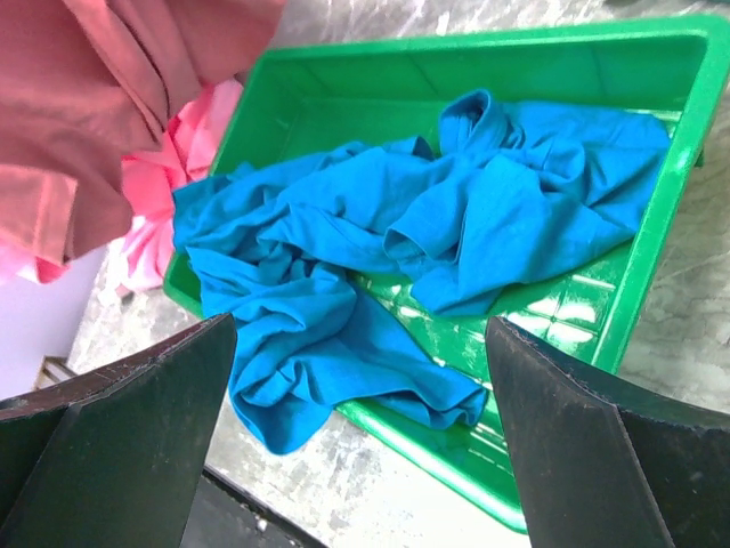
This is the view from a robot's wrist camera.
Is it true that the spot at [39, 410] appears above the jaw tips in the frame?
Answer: no
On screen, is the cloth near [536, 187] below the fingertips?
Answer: no
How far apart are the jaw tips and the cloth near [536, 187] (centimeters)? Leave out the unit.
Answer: 14.4
